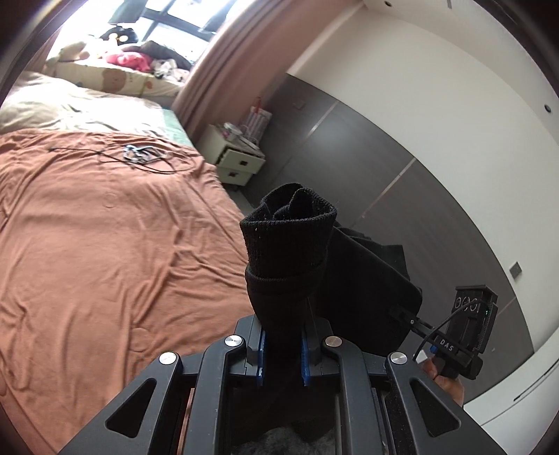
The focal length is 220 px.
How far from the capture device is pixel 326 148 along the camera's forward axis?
4.568ft

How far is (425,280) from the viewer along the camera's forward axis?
1.093 meters

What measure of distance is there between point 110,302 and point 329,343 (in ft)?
1.406

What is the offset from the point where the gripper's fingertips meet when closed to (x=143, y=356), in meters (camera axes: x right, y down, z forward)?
(-0.250, 0.171, 0.157)

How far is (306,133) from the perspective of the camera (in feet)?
4.791

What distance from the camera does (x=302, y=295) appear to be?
7.7cm

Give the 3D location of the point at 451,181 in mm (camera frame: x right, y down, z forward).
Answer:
(1028, -368, 952)

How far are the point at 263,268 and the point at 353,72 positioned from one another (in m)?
1.814

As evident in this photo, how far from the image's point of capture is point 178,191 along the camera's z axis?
612 millimetres

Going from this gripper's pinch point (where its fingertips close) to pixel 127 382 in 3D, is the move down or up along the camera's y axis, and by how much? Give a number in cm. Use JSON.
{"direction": "down", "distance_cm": 20.1}

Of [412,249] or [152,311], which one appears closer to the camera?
[152,311]

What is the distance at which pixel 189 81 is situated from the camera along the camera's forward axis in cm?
106.4

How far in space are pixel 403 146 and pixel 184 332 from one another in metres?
1.448

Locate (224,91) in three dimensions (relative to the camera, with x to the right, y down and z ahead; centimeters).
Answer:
(-42.9, -114.2, 129.7)

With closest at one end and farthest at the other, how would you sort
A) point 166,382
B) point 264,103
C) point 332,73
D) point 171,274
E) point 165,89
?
1. point 166,382
2. point 171,274
3. point 165,89
4. point 332,73
5. point 264,103

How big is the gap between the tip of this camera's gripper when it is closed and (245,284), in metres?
0.460

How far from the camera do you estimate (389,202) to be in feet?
3.934

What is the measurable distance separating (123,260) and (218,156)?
1.174m

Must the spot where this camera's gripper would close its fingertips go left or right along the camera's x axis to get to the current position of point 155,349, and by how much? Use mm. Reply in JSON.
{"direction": "left", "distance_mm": 234}

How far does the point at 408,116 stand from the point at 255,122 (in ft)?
3.765

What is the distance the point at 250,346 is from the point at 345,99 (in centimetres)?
167.7

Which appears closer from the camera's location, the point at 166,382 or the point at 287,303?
the point at 166,382

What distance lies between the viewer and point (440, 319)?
103.6 cm

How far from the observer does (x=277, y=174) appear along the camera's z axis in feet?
5.321

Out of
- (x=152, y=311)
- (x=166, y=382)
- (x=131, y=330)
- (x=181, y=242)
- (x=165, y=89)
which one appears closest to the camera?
(x=166, y=382)

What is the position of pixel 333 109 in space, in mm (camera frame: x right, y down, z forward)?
(383, -980, 1326)

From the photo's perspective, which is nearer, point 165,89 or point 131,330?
point 131,330
